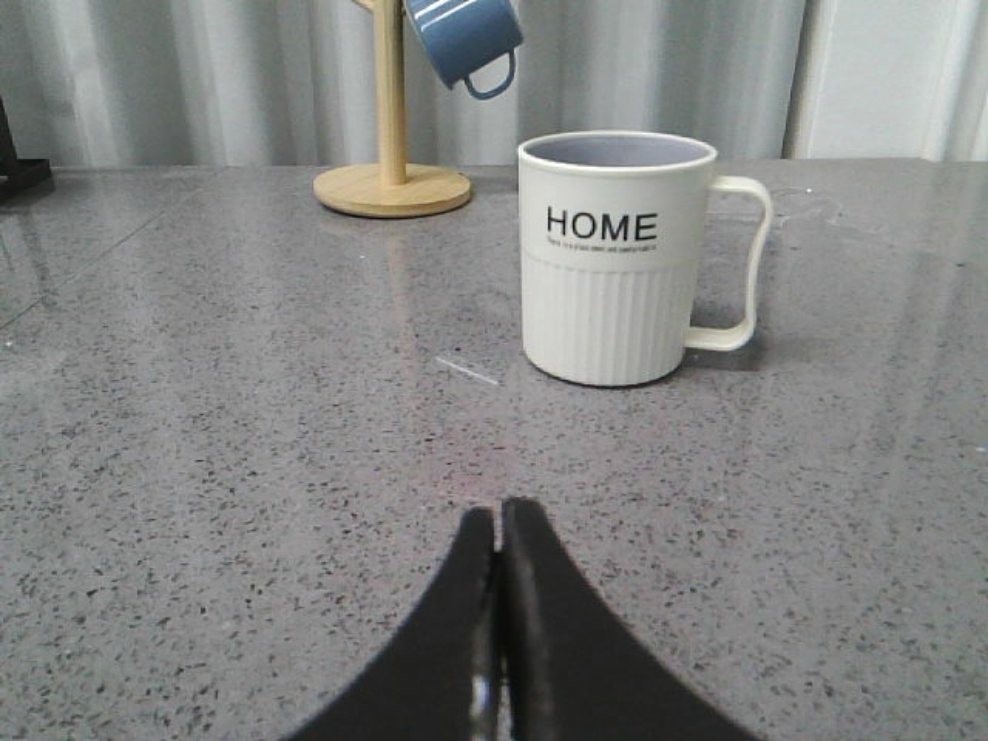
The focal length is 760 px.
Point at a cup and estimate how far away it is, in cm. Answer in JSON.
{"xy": [619, 255], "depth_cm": 30.3}
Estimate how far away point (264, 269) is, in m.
0.47
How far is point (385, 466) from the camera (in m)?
0.28
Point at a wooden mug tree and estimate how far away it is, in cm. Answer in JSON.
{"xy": [391, 170], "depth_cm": 60.7}
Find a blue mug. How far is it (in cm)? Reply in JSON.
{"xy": [463, 40], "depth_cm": 53.8}
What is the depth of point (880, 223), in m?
0.56
